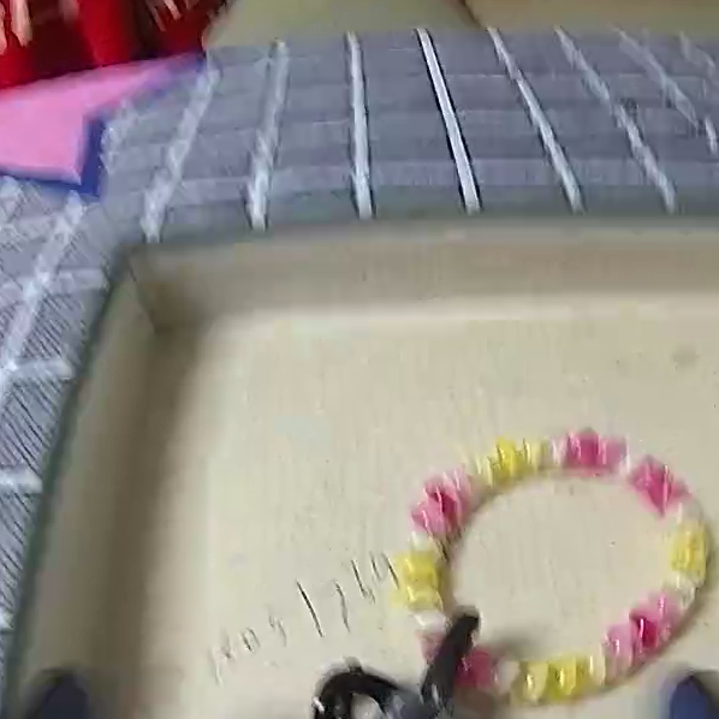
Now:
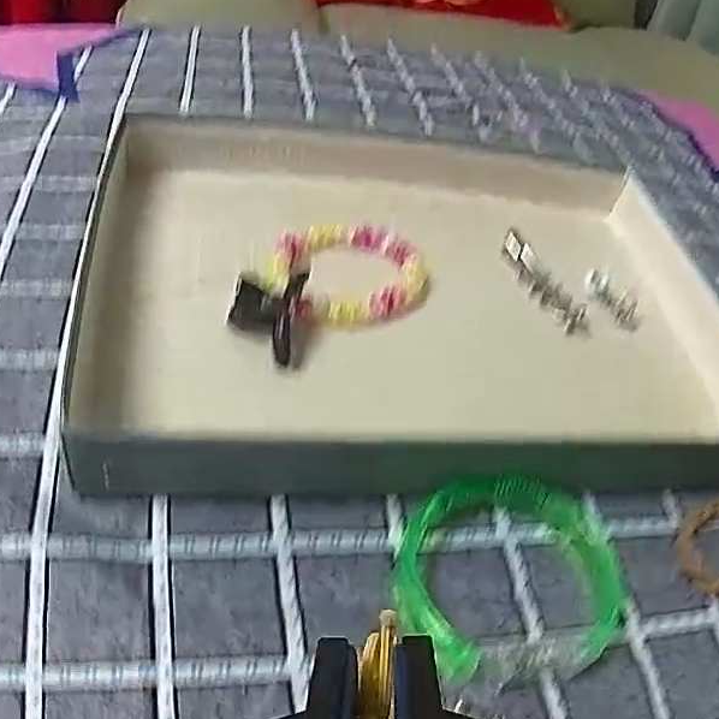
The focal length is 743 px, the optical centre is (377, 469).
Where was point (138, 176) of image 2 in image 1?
[175, 339]
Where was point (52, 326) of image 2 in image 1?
hidden
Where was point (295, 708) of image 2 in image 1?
out of view
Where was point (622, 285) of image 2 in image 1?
out of view
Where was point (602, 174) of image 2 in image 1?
out of view
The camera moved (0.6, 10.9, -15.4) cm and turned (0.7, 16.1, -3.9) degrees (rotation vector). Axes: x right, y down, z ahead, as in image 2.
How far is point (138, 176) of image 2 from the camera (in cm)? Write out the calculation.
Same point in image 1: (175, 339)
Lens distortion: too large to triangulate
Depth ≈ 34.2 cm
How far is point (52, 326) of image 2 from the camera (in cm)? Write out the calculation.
Same point in image 1: hidden, so can't triangulate
Depth ≈ 27.5 cm
